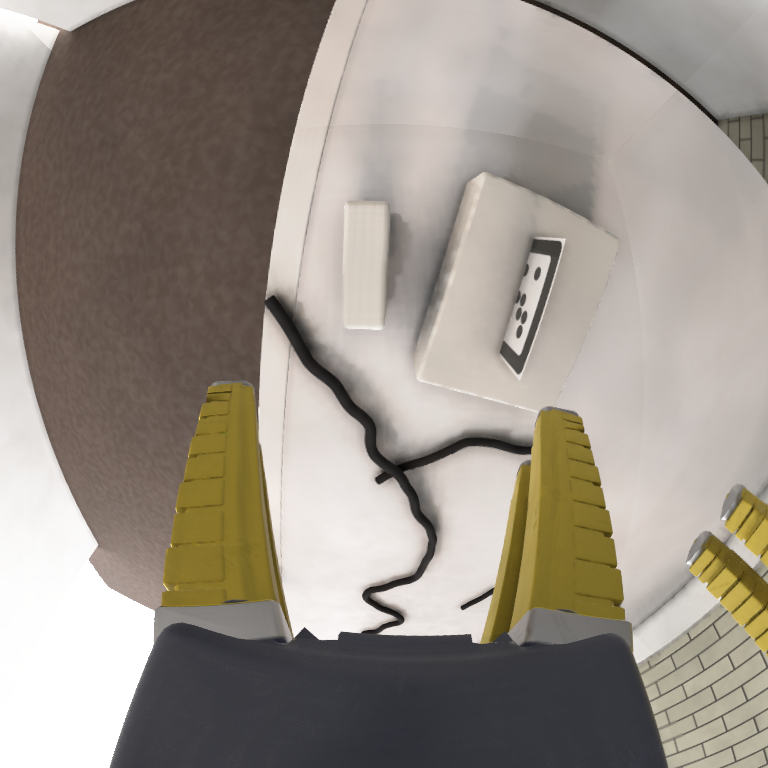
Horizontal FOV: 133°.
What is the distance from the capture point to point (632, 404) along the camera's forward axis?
327mm

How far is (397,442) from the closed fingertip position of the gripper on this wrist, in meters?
0.21

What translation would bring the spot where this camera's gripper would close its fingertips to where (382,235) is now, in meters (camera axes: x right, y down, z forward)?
(-0.006, -0.120, 0.056)

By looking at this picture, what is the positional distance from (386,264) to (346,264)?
2.7 centimetres

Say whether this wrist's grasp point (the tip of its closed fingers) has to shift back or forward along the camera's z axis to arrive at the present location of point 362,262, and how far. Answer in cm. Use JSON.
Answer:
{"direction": "forward", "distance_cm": 6.4}

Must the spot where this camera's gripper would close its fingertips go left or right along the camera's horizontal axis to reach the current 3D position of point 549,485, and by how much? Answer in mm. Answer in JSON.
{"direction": "right", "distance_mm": 45}

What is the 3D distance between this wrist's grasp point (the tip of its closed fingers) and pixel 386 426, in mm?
201

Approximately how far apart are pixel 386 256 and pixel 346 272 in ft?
0.09

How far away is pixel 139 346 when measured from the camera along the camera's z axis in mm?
1097

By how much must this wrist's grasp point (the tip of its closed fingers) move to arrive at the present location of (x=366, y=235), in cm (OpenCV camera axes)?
(-1.7, -12.0, 5.6)

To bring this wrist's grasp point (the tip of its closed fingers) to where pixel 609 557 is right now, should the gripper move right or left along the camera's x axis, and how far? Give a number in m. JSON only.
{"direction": "right", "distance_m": 0.050}

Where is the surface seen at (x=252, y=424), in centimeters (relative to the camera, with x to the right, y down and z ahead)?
(-4.4, 1.4, 10.5)

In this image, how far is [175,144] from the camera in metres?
0.77

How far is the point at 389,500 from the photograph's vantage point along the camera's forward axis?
39.1cm

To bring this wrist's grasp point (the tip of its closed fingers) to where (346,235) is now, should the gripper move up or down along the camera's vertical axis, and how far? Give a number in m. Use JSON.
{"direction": "up", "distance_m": 0.121}

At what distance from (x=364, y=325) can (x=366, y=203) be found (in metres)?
0.08

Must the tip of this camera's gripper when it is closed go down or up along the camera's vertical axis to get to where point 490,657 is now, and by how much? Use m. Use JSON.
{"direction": "down", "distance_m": 0.023}

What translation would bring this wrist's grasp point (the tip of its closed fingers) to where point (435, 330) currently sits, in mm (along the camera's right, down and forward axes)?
(33, -63, 99)

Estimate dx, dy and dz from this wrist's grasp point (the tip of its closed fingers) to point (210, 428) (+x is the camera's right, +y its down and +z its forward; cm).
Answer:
(-6.2, -0.9, -4.8)

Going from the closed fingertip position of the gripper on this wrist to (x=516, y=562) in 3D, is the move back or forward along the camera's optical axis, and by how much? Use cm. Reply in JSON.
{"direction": "back", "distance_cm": 5.0}
